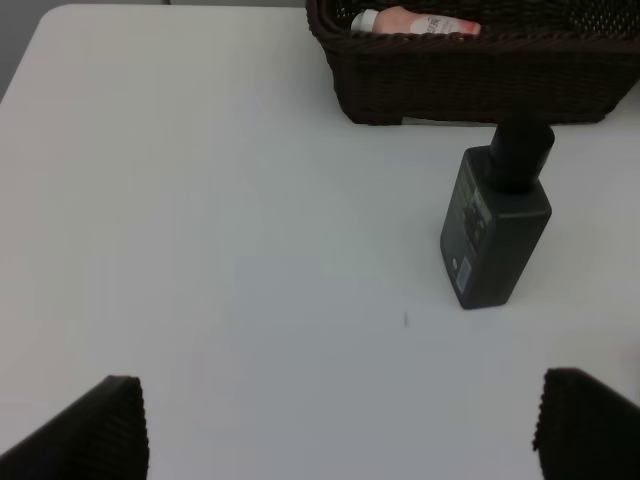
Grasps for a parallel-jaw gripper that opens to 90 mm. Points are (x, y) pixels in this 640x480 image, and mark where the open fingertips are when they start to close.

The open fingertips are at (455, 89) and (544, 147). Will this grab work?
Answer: No

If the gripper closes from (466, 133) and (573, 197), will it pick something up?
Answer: Yes

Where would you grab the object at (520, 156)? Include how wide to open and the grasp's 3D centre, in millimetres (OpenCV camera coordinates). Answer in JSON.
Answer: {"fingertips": [[467, 134], [560, 205]], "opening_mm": 74, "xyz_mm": [116, -40, 365]}

